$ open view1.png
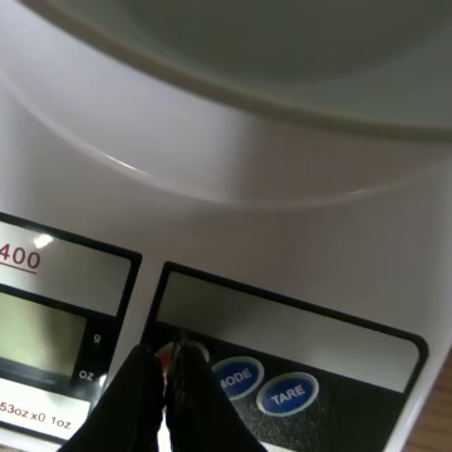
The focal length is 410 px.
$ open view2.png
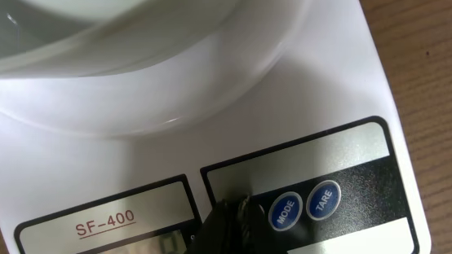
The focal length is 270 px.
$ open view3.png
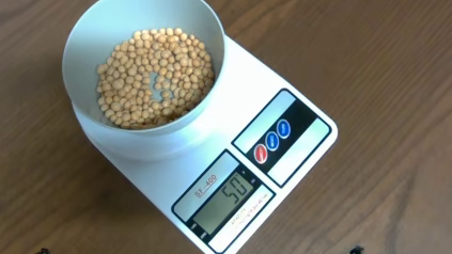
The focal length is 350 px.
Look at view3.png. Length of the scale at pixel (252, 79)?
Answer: approx. 21.5 cm
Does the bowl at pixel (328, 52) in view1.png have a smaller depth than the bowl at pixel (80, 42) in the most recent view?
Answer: yes
